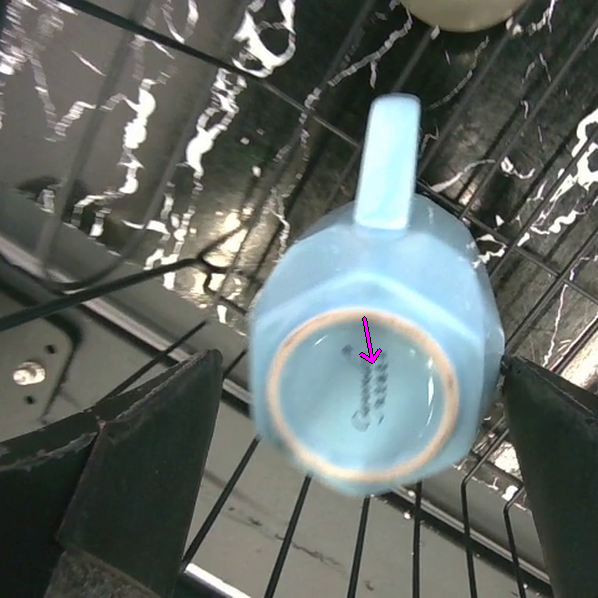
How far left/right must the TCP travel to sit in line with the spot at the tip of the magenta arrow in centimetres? right 0.4
